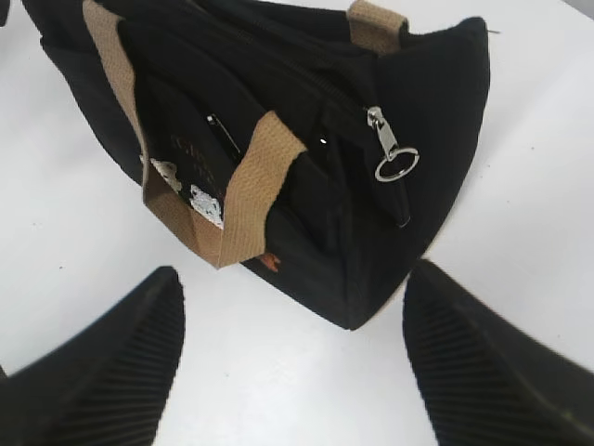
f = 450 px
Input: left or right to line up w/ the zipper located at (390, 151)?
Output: Right.
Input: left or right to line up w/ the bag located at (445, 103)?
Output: Right.
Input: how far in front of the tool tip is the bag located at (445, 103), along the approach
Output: About 4.8in.
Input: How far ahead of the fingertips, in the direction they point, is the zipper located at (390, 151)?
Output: About 4.7in.
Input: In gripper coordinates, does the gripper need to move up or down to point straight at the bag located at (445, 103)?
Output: Up.
